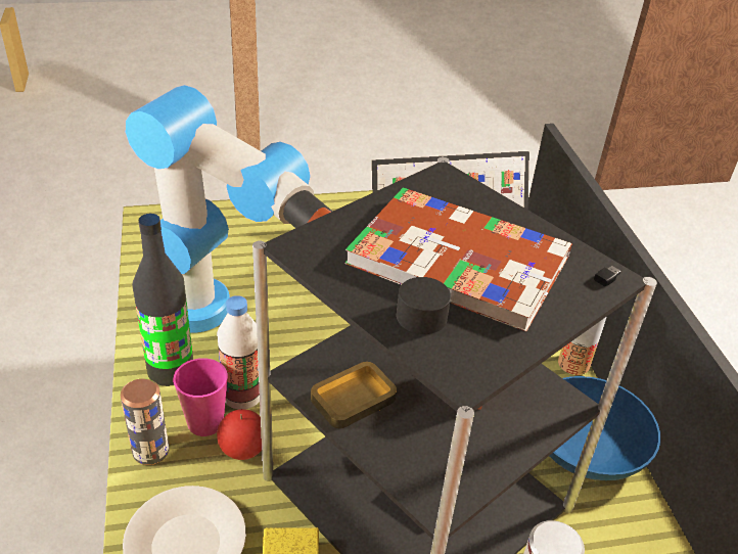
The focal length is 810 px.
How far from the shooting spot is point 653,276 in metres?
1.37

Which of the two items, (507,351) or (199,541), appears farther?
(199,541)

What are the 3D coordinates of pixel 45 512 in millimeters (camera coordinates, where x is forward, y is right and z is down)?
(1838, -737, 537)

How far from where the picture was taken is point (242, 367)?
1.21 meters

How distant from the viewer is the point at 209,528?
109.8 cm

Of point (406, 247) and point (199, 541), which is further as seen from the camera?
point (199, 541)

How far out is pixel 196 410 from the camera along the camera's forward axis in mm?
1174

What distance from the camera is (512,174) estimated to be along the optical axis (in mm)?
1572

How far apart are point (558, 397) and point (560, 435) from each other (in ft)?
0.21

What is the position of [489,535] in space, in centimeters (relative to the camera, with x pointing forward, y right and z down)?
(111.2, 16.4, 35.3)

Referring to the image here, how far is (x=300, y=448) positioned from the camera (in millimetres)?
1217

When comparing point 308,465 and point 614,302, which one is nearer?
point 614,302

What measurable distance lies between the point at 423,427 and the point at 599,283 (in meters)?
0.27

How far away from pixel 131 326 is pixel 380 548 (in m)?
0.60

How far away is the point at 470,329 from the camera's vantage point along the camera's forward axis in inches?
32.16

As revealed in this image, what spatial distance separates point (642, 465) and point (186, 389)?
0.67 metres

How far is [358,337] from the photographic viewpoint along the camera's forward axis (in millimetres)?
1097
